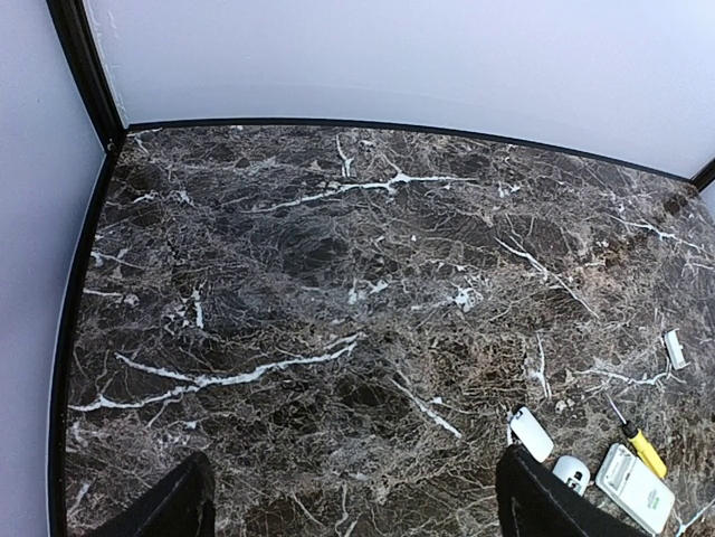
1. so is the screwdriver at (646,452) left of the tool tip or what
no
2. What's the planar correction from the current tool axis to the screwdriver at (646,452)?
right 0.340m / down 0.232m
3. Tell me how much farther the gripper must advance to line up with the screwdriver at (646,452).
0.140m
